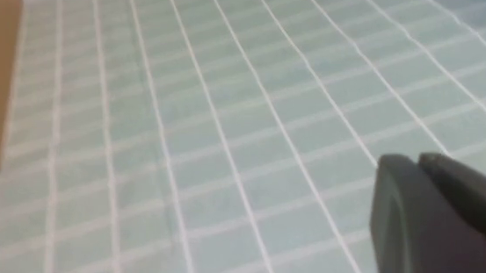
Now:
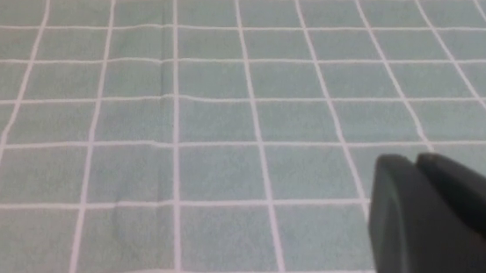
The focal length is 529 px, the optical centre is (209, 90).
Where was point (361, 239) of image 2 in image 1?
out of view
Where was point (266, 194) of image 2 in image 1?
out of view
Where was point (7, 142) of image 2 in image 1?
out of view
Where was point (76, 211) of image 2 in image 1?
out of view
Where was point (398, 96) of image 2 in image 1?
hidden
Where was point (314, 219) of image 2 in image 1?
out of view
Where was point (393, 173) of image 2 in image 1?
on the gripper
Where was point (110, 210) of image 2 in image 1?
out of view
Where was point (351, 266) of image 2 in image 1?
out of view
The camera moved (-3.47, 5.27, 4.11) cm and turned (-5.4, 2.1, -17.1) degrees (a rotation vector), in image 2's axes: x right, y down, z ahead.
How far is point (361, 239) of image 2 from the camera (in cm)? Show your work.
Same point in image 1: out of view, so can't triangulate
Depth ≈ 27.2 cm
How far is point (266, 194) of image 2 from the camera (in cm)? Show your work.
Same point in image 1: out of view, so can't triangulate
Depth ≈ 28.9 cm
